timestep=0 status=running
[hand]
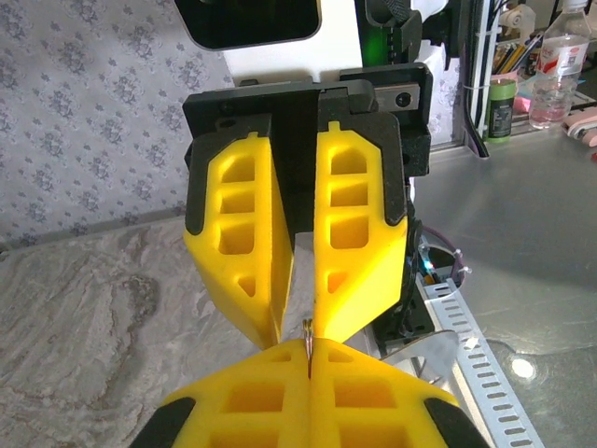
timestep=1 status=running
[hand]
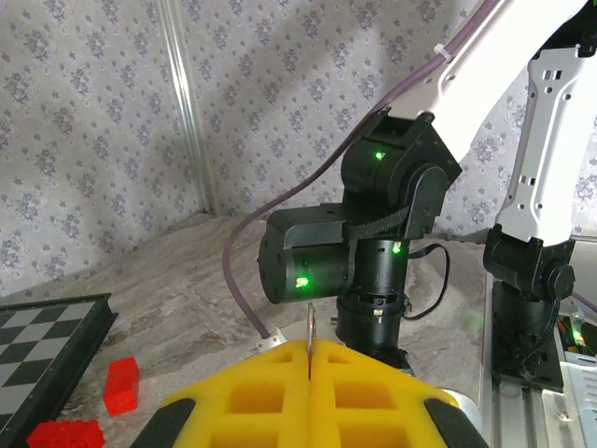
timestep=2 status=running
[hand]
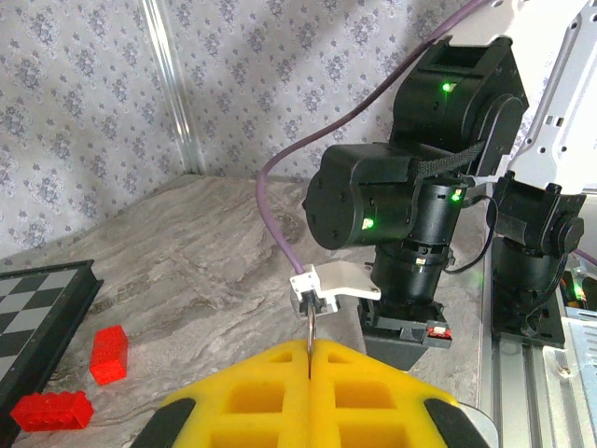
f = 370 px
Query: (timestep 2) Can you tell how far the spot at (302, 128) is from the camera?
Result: Looks like 842 millimetres.
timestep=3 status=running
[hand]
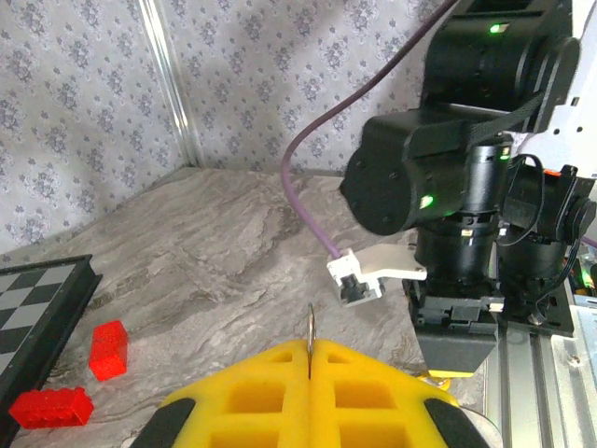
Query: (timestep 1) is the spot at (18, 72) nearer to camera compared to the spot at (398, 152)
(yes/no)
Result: no
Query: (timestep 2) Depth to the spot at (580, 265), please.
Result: It's 485 millimetres away.
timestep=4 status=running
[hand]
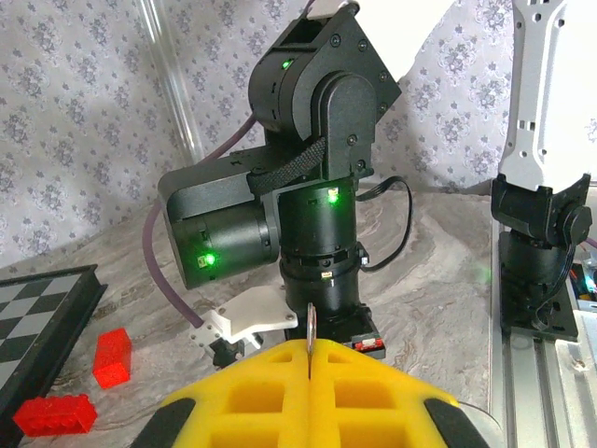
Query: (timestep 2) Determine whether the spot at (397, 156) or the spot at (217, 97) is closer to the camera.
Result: The spot at (397, 156) is nearer the lens.
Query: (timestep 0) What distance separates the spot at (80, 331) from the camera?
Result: Maybe 522 millimetres.
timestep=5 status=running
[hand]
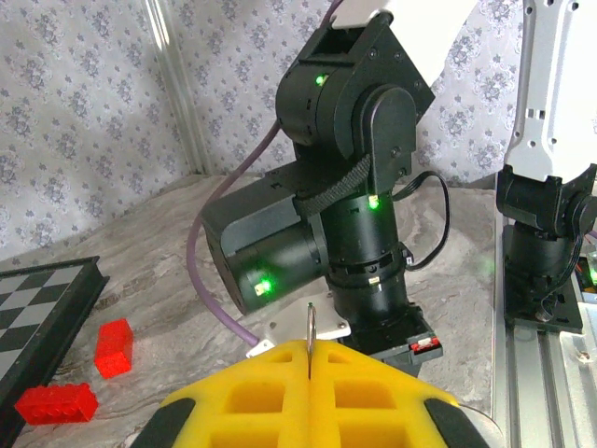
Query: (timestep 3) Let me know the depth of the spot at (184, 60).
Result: Roughly 865 millimetres.
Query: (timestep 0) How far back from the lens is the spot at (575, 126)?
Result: The camera is 670 millimetres from the spot at (575, 126).
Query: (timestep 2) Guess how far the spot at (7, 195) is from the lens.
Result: The spot at (7, 195) sits about 617 millimetres away.
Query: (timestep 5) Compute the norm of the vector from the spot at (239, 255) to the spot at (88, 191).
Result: 676 millimetres or so.
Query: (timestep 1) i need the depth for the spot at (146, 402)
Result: Maybe 431 millimetres.
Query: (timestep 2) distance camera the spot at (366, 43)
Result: That's 700 millimetres.
